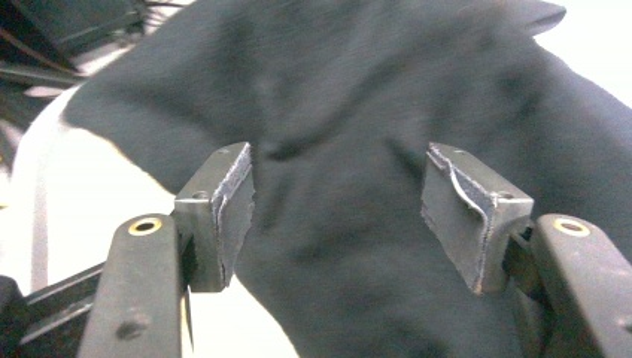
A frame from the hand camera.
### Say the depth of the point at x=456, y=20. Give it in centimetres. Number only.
14.3

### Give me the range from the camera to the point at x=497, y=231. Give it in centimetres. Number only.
7.4

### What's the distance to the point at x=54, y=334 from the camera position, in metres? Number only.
0.060

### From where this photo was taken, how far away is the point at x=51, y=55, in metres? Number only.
0.980

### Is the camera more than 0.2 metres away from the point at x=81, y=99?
no

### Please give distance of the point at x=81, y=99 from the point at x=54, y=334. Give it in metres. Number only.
0.117

